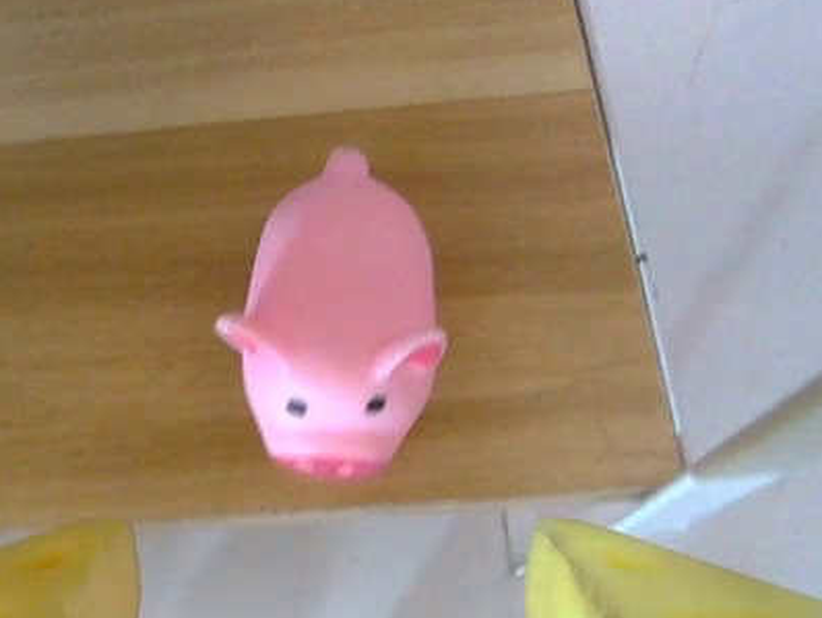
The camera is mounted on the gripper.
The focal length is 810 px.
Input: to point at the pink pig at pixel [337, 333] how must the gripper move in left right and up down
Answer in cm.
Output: It needs 0.1 centimetres to the right and 1.0 centimetres up.
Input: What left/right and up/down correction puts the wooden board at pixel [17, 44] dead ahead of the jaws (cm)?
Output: Needs 7.1 centimetres to the left and 3.6 centimetres up to point at the wooden board at pixel [17, 44].
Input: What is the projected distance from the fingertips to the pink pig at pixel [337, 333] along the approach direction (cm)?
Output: 3.5 centimetres in the pointing direction.
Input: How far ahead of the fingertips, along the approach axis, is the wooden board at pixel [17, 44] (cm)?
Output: 11.5 centimetres in the pointing direction.
